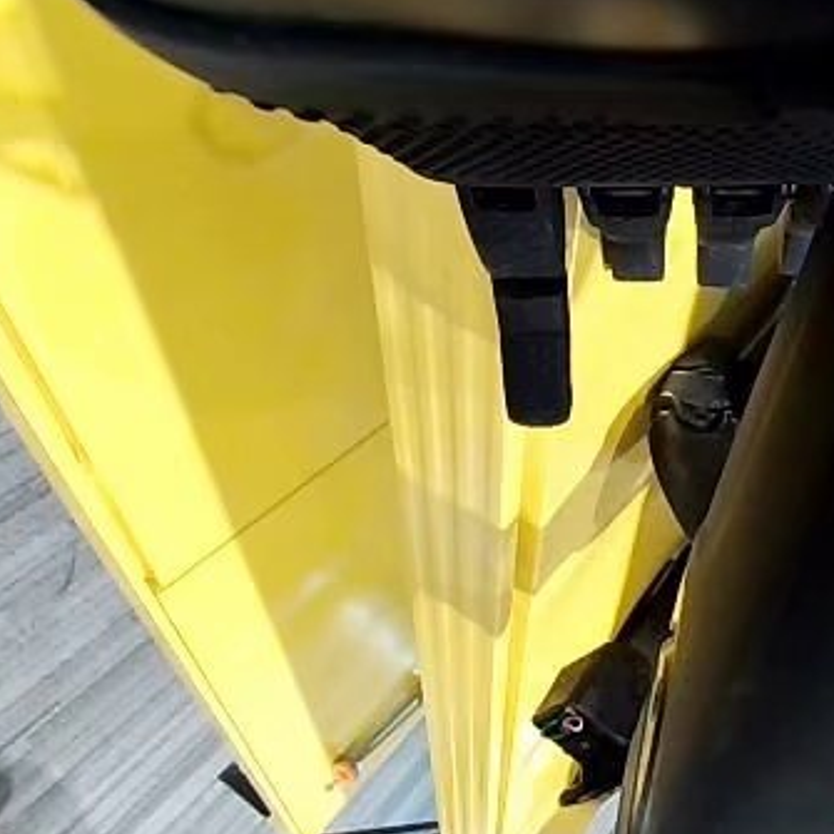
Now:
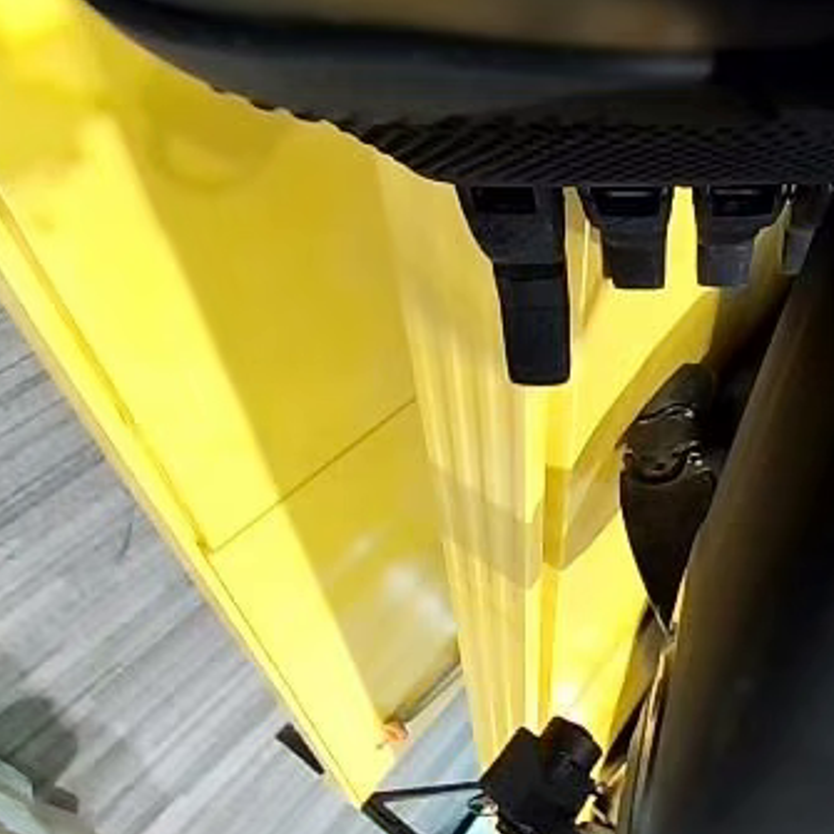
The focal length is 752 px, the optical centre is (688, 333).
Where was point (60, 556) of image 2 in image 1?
out of view
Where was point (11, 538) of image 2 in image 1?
out of view
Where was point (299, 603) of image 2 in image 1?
[251, 640]
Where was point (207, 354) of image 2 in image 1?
[165, 386]
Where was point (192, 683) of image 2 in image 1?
[133, 723]
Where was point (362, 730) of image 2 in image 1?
[311, 770]
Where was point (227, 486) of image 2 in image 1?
[181, 520]
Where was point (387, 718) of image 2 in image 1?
[337, 757]
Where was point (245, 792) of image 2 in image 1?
out of view
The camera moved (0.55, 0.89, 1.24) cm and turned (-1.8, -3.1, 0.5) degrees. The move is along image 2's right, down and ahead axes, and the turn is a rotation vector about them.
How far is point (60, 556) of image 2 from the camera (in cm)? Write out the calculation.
Match in image 1: out of view, so can't triangulate
Depth by eye ~ 73.3 cm
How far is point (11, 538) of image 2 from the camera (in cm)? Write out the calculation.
Match in image 1: out of view, so can't triangulate
Depth by eye ~ 69.3 cm
